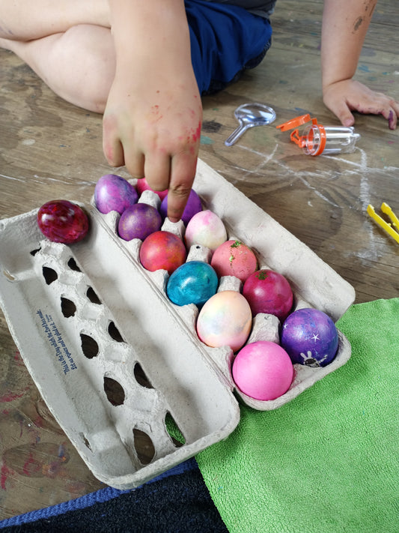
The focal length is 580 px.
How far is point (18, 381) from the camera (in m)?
0.477
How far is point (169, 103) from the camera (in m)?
0.393
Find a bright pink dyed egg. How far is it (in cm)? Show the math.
Pixel: (263, 370)
Edges: (235, 358), (291, 382)
Span in the image = √((291 - 235)² + (382 - 358)²) = 61 px
Physical span ≈ 4.5 cm
Distance = focal length × physical span / span in the image = 580 × 4.5 / 61 = 42.8 cm
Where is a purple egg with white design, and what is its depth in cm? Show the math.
Pixel: (310, 337)
Edges: (290, 314), (330, 362)
Span in the image = √((330 - 290)² + (362 - 314)²) = 62 px
Physical span ≈ 4.8 cm
Distance = focal length × physical span / span in the image = 580 × 4.8 / 62 = 44.9 cm
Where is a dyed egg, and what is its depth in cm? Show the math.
Pixel: (224, 320)
Edges: (213, 346), (238, 292)
Span in the image = √((238 - 213)² + (346 - 292)²) = 60 px
Physical span ≈ 4.6 cm
Distance = focal length × physical span / span in the image = 580 × 4.6 / 60 = 44.5 cm
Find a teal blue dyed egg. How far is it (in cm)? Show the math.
Pixel: (192, 283)
Edges: (168, 294), (215, 273)
Span in the image = √((215 - 168)² + (294 - 273)²) = 51 px
Physical span ≈ 4.3 cm
Distance = focal length × physical span / span in the image = 580 × 4.3 / 51 = 48.9 cm
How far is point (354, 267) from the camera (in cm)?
58.0
